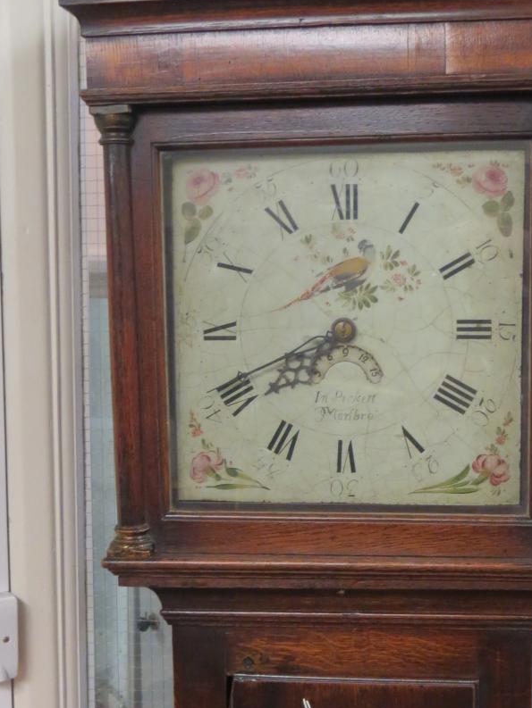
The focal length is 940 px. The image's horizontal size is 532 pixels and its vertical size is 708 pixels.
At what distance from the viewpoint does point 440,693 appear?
0.91 m

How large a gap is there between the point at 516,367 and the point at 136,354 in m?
0.37

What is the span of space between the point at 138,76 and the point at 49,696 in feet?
2.74

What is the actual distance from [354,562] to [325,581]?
1.4 inches

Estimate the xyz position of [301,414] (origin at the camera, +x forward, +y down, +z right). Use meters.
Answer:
(0.91, 0.06, 0.04)

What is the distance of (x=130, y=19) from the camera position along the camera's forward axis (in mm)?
905

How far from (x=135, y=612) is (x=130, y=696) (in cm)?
12

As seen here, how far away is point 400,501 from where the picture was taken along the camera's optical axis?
894 millimetres

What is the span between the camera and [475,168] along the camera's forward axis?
877 millimetres

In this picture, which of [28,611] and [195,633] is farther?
[28,611]

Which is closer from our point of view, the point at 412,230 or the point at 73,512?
the point at 412,230

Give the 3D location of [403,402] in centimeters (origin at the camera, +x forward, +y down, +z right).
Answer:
(89, 5, 13)

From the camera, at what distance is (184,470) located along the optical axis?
935 mm

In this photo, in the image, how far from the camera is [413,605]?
0.91 meters

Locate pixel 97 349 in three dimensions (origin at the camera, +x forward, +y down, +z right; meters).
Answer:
(1.34, 0.00, -0.23)

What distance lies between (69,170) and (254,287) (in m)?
0.49

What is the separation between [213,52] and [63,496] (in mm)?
650

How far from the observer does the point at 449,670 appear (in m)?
0.91

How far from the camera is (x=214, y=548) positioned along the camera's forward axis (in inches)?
36.2

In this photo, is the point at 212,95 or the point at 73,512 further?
the point at 73,512

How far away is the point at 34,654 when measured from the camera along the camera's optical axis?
127 centimetres
